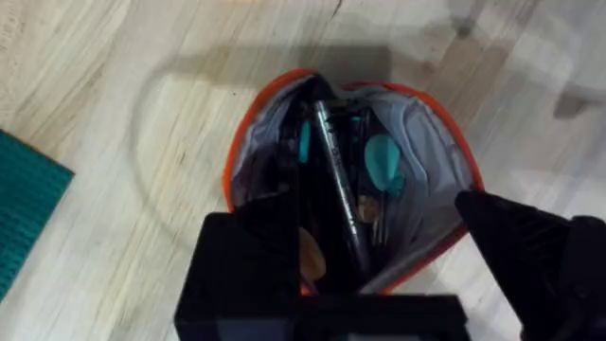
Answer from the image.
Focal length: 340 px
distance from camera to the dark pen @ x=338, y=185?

Approx. 9.5 in.

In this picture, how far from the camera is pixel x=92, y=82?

Approx. 10.4 in.

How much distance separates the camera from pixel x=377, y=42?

Approx. 10.5 in.

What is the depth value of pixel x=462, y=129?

Approx. 11.0 in.

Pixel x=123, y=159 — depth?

Approx. 10.8 in.

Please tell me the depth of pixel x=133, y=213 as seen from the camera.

Approx. 11.1 in.

